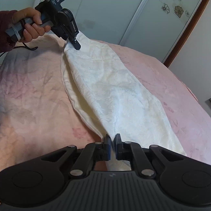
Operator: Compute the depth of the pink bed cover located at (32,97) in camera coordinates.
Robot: 21.1 cm
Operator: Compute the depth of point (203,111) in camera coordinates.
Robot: 50.4 cm
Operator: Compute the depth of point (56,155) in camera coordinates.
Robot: 7.6 cm
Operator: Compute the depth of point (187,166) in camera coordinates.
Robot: 5.2 cm
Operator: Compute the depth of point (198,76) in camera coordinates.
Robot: 109.1 cm
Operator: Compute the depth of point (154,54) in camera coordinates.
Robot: 128.8 cm
